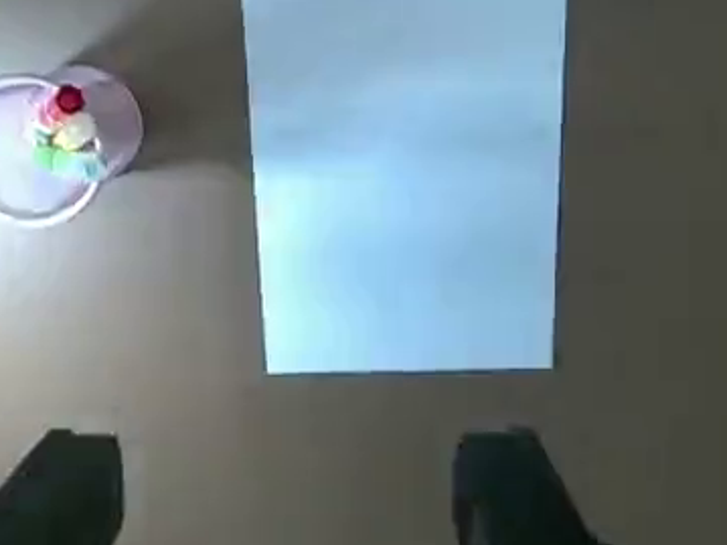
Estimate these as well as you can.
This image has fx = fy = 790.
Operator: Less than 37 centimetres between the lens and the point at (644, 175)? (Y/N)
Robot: N
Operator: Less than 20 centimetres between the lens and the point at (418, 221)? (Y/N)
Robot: N
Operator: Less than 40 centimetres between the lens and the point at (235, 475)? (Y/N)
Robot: N
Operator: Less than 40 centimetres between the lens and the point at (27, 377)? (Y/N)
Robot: N
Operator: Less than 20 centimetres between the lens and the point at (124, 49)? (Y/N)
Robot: N
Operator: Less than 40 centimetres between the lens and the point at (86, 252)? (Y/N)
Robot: N
